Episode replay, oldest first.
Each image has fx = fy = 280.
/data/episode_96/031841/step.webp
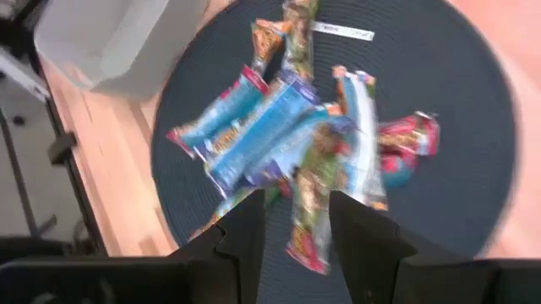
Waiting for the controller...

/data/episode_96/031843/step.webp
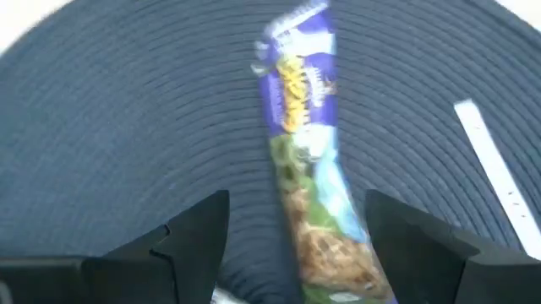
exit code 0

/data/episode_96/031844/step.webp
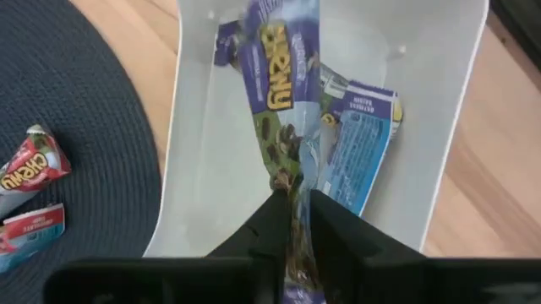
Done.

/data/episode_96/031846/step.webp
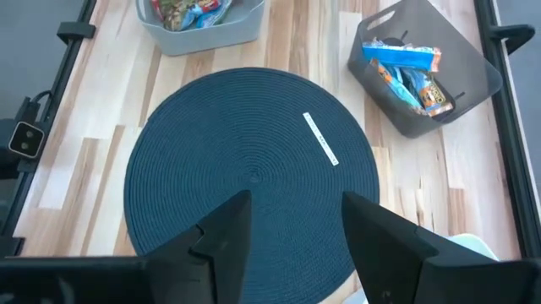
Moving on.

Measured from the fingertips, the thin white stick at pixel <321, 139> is 33.9 cm away.
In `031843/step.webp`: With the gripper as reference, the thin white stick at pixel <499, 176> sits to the right.
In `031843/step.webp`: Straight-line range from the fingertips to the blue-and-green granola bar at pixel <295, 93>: 4.5 cm.
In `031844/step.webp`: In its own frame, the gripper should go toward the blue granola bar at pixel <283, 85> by 0.6 cm left and 4.4 cm up.
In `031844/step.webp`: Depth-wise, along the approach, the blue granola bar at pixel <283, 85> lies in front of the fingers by 1.3 cm.
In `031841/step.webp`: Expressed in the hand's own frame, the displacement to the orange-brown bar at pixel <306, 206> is 2.0 cm right, 7.1 cm down and 11.1 cm forward.
